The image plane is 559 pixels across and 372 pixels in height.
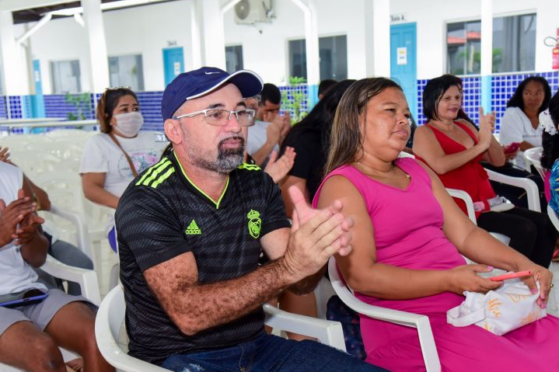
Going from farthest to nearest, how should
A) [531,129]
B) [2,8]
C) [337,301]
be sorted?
[2,8]
[531,129]
[337,301]

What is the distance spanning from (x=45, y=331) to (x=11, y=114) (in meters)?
13.3

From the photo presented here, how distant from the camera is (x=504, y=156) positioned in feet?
14.5

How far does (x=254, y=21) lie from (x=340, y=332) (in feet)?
42.7

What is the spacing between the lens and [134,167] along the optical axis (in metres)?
3.89

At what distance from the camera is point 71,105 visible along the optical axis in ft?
56.4

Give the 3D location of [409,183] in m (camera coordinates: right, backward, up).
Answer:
(0.47, -2.23, 0.01)

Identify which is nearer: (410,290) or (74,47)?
(410,290)

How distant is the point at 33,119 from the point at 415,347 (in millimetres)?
9365

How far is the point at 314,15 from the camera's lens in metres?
12.1

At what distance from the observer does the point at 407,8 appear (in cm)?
1235

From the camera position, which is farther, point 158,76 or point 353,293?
point 158,76

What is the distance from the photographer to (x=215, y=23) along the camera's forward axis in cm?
920

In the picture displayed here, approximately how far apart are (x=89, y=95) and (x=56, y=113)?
6.44 feet

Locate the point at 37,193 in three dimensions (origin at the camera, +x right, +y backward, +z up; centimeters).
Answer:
(-131, -335, -4)

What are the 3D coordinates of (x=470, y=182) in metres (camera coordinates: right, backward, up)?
(1.11, -3.60, 0.02)

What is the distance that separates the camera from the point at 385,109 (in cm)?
217

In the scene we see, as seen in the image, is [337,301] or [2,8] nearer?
[337,301]

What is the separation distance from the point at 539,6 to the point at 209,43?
5.92 meters

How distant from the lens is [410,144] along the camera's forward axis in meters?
4.97

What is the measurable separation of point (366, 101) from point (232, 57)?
45.2 feet

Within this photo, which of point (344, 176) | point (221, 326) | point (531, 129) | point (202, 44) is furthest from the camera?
point (202, 44)

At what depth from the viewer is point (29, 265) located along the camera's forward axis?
8.61ft
